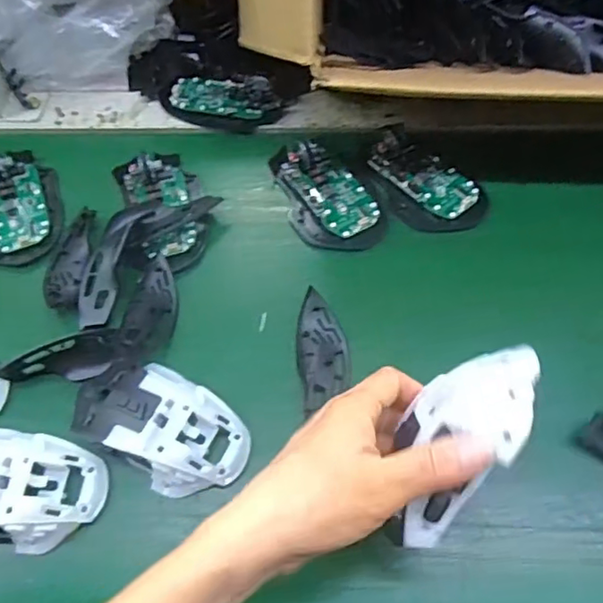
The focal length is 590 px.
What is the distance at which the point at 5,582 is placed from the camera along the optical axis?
0.349 metres

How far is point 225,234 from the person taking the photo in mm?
464

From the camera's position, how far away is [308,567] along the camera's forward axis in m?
0.353

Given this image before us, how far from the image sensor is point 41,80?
0.552 meters

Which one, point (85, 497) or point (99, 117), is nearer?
point (85, 497)

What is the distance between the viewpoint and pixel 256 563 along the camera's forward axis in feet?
0.820

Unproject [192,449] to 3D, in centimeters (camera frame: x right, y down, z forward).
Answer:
(-6.6, 9.0, 35.8)

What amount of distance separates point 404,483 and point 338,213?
0.255 metres

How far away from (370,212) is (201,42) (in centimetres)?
26.3

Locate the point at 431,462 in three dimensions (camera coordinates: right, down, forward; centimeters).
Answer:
(5.7, 7.0, 25.7)

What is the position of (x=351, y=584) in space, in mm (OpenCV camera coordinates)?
(29, 168, 348)

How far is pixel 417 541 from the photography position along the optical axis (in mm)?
280

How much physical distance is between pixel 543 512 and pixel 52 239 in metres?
0.402

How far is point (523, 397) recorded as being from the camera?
0.893 ft

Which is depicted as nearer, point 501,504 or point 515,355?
point 515,355

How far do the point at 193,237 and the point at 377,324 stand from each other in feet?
0.520

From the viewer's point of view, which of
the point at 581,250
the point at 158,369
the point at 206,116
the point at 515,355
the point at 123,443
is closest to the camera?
the point at 515,355

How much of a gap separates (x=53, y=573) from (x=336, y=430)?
0.678ft

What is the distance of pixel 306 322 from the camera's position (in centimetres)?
41.3

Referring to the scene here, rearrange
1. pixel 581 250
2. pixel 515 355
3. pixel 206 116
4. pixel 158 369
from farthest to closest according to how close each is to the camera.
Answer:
pixel 206 116, pixel 581 250, pixel 158 369, pixel 515 355

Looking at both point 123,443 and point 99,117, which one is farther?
point 99,117

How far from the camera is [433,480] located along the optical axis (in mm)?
256

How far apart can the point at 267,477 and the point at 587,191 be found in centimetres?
35.5
